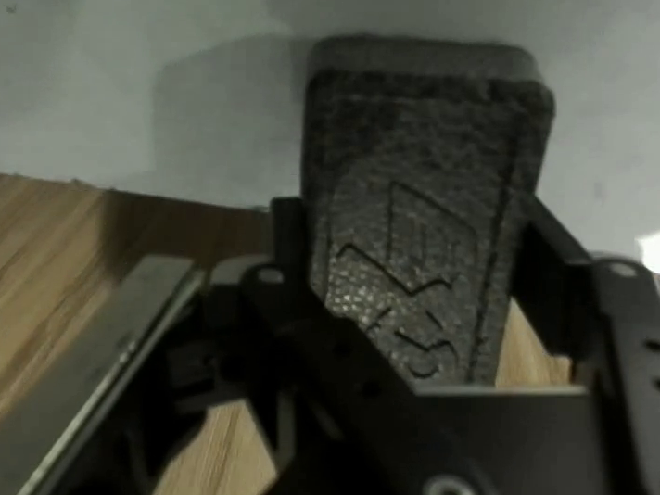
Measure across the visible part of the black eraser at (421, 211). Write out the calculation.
Physical size ≈ 4.3 cm
Edge pixels: (303, 203), (524, 218)
Size in the image = √((524 − 303)² + (218 − 203)²) = 222 px
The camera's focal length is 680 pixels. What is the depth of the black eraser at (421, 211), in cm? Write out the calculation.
Distance = focal length × physical size ÷ size in the image = 680 × 4.3 ÷ 222 = 13.2 cm
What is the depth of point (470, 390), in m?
0.10
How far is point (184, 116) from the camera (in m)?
0.20
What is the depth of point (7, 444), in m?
0.08
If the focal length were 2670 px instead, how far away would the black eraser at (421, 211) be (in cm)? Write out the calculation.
Distance = focal length × physical size ÷ size in the image = 2670 × 4.3 ÷ 222 = 51.7 cm
